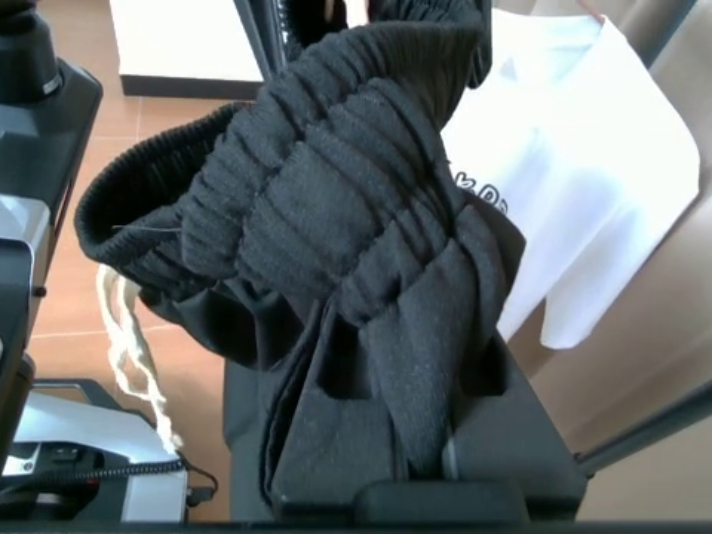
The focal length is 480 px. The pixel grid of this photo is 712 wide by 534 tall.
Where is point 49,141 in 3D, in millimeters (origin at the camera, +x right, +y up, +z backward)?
(-317, 130, -492)

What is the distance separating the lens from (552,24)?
68.6 cm

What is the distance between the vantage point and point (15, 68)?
1.544 feet

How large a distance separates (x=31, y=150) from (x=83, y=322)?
3.393 ft

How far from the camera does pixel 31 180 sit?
46.5cm

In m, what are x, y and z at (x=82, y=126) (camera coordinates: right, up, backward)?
(-0.300, 0.154, -0.523)

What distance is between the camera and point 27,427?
894mm

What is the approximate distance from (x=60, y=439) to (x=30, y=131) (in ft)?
2.224

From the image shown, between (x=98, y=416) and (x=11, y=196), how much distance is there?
663 mm

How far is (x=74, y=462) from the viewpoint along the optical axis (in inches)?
36.04

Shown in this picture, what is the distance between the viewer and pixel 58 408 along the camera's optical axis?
0.932m

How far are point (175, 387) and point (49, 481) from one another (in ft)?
1.487

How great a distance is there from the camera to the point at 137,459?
948 millimetres

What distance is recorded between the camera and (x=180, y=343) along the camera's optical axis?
1411 mm

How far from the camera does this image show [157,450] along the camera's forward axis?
96.3 cm

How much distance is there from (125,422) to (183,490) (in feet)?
0.625

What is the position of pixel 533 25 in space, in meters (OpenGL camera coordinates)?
(0.258, 0.351, -0.687)

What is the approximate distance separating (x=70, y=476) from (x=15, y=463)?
9.9cm
